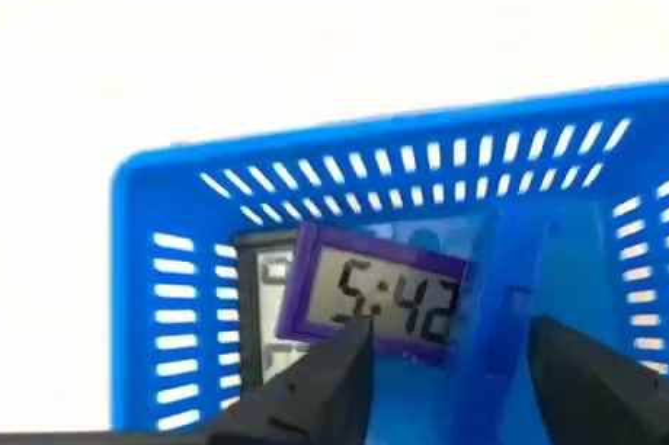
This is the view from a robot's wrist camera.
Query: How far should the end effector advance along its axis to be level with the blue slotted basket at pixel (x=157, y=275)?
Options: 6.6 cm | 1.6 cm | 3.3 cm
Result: 1.6 cm
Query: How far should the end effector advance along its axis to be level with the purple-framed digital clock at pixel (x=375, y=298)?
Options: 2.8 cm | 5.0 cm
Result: 2.8 cm
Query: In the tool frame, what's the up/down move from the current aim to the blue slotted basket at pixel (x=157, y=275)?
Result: Up: 0.7 cm.
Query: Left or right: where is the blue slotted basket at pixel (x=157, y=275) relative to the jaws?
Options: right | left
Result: left
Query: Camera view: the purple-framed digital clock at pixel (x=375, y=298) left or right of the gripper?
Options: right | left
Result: left
